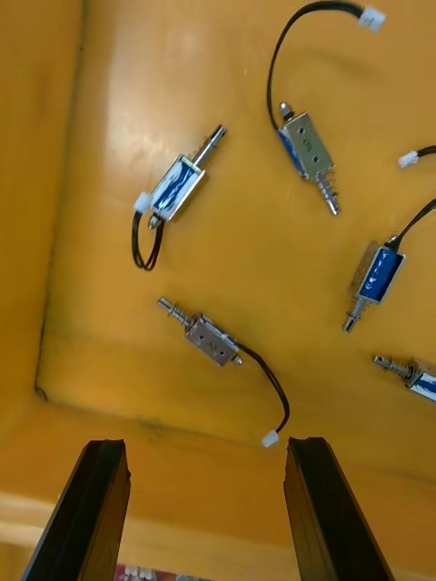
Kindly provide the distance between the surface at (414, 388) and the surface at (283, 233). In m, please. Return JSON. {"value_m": 0.120}
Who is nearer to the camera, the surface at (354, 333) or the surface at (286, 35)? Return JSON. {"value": "surface at (286, 35)"}
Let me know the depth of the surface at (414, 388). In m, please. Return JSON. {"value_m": 0.208}
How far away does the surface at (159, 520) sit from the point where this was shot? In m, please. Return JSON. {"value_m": 0.173}
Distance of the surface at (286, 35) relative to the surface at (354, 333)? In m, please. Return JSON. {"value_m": 0.163}
